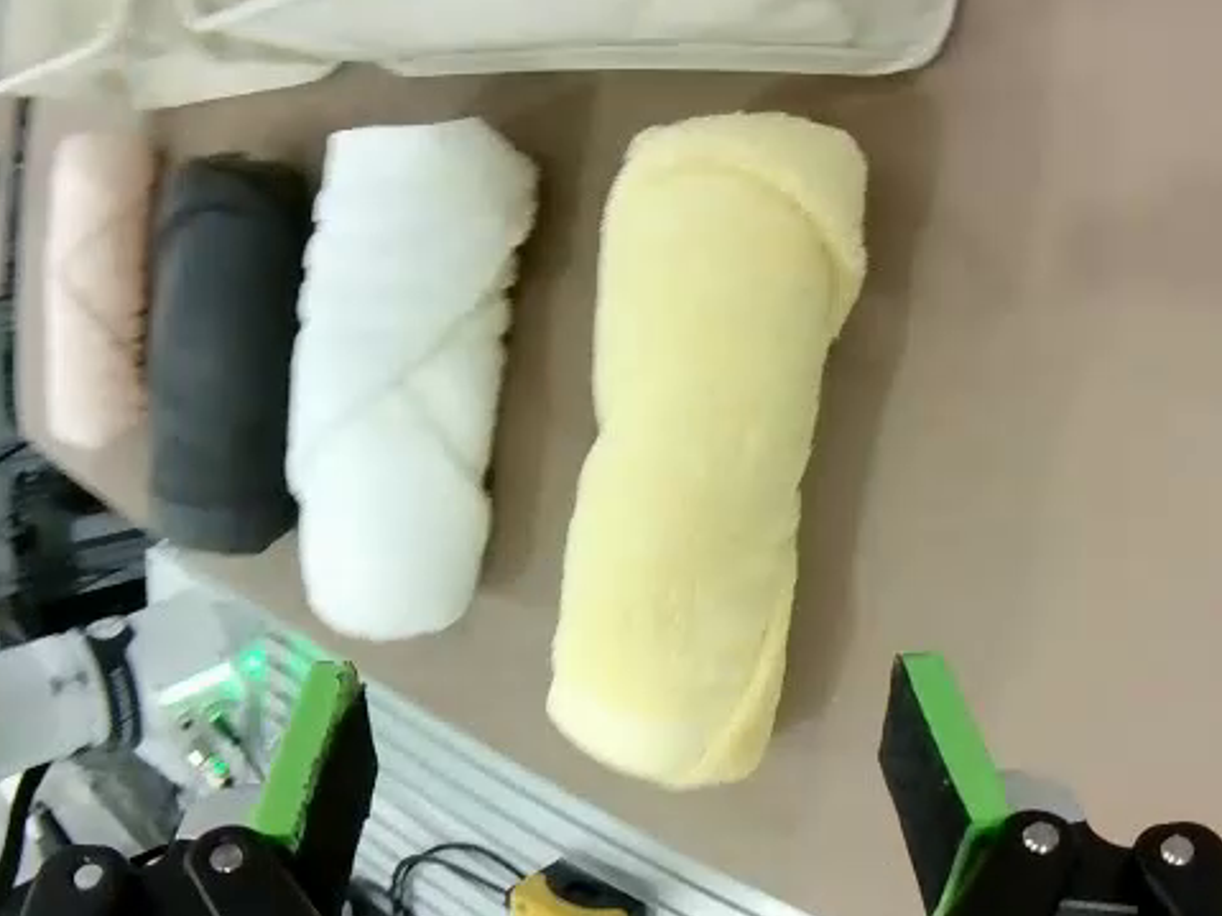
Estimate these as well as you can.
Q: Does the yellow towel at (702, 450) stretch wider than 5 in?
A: no
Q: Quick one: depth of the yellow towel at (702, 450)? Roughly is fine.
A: approximately 27 cm
